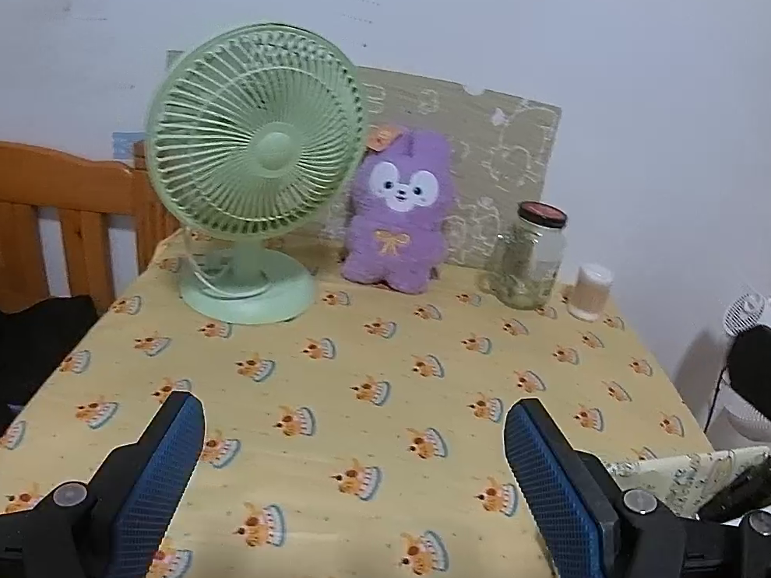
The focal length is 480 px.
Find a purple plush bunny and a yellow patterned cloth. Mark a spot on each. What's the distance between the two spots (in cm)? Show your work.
Purple plush bunny: pixel (404, 187), depth: about 62.3 cm
Yellow patterned cloth: pixel (352, 576), depth: about 27.6 cm
Offset across the image: about 32.5 cm
Depth offset = 62.3 - 27.6 = 34.7 cm
Distance = sqrt(offset across the image^2 + depth offset^2) = sqrt(32.5^2 + 34.7^2) = 47.5 cm
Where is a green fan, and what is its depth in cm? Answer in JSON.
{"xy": [257, 116], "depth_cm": 39.6}
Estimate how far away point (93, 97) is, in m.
0.657
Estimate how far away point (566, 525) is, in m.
0.075
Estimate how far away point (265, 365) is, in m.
0.474
